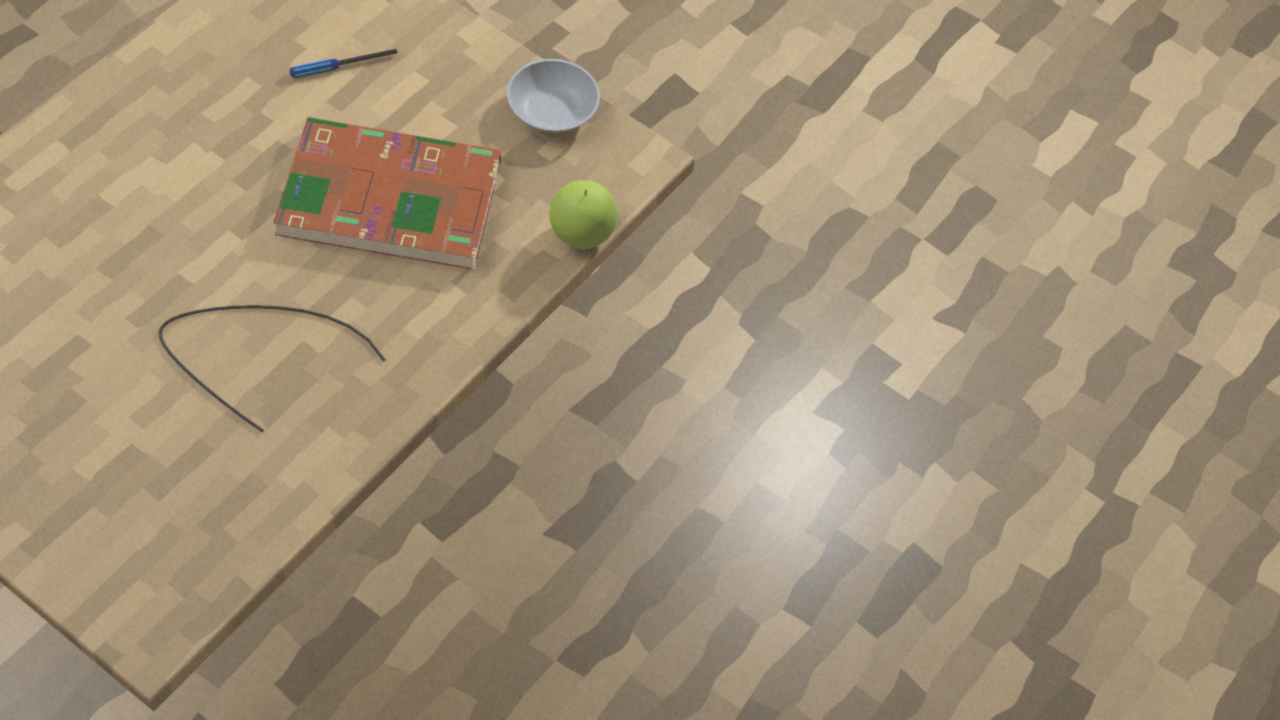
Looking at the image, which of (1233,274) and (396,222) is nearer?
(396,222)

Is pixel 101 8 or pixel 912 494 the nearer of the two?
pixel 912 494

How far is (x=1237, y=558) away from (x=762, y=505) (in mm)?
779

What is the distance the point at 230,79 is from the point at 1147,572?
163.8 centimetres

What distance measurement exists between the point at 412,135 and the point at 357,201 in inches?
4.57

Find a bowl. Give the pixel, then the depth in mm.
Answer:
(553, 95), 2183 mm

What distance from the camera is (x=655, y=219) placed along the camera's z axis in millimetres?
3145

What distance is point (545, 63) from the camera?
217.9 cm

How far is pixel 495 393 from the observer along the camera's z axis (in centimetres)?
292.8

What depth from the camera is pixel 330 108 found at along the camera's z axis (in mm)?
2147

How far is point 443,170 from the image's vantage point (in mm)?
2081

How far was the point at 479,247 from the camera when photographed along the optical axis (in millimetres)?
2056

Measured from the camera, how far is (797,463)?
290.6cm

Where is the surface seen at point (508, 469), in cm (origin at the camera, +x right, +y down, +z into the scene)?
(-21.2, 17.6, 285.5)

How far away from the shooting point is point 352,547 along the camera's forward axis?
2.759m

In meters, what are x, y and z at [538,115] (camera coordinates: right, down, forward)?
(-0.124, -0.298, 2.164)

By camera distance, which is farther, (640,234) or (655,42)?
(655,42)

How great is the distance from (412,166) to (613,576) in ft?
3.019

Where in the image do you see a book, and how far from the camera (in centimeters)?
[388,193], 205.7 centimeters
